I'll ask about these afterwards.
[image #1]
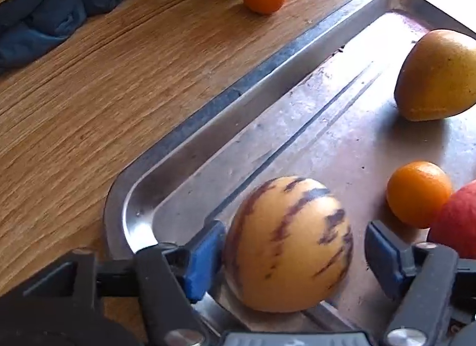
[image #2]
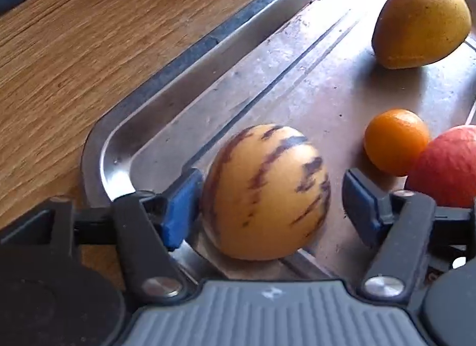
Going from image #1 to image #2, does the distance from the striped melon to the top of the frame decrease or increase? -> decrease
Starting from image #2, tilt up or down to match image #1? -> up
